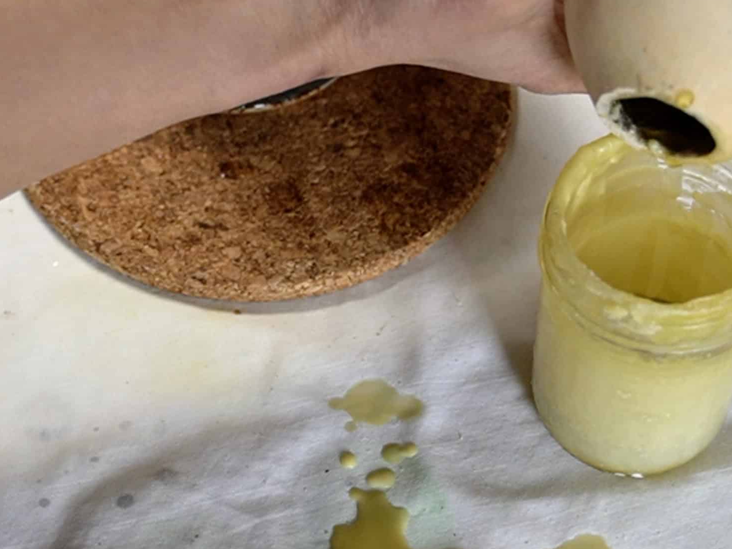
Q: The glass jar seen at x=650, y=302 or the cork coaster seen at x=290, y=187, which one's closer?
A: the glass jar
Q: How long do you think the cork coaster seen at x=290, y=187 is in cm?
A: 16.8 centimeters
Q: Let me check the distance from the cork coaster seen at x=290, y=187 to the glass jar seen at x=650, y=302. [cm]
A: 17.9 centimeters
